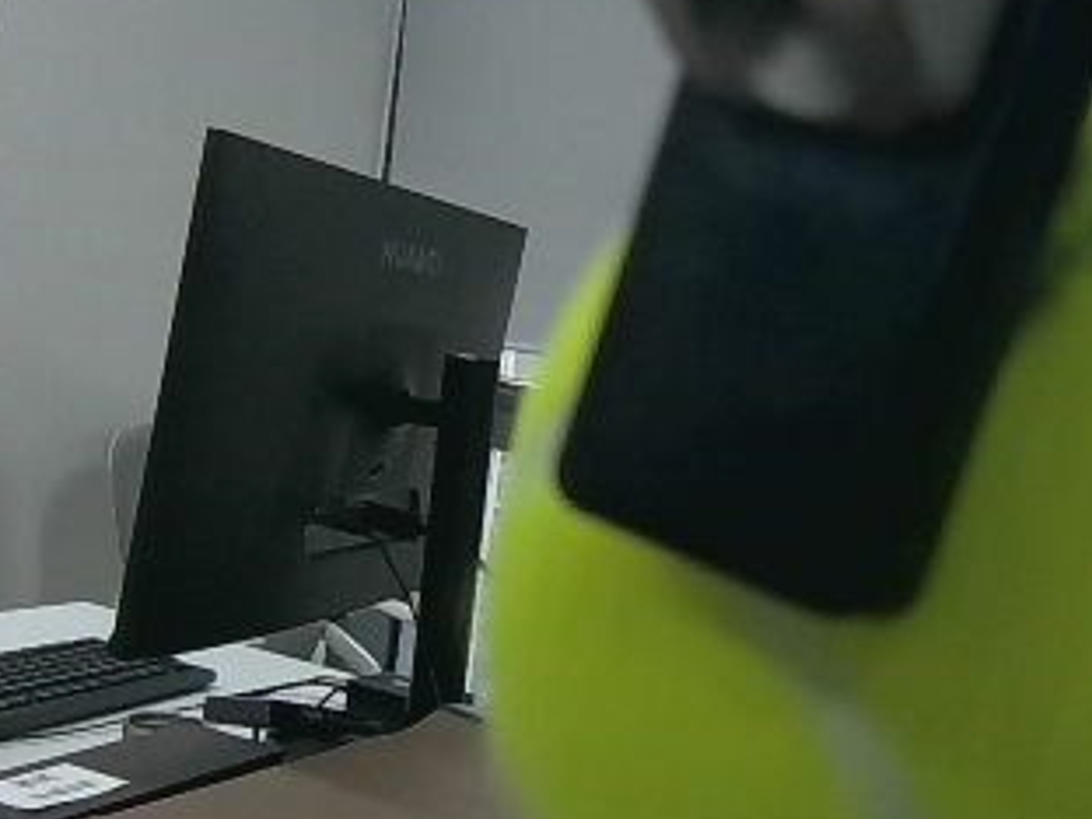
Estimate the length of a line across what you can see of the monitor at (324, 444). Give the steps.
Real size ≈ 31.4 cm
Opposite edges: (292, 628), (371, 180)
Size in the image = √((371 − 292)² + (628 − 180)²) = 455 px
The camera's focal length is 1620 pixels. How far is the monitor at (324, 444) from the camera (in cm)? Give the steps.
Distance = focal length × real size / size in the image = 1620 × 31.4 / 455 = 111.8 cm
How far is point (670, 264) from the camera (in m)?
0.09
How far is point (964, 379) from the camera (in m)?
0.09
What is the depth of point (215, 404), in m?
0.98
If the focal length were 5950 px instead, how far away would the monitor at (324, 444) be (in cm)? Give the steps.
Distance = focal length × real size / size in the image = 5950 × 31.4 / 455 = 410.6 cm
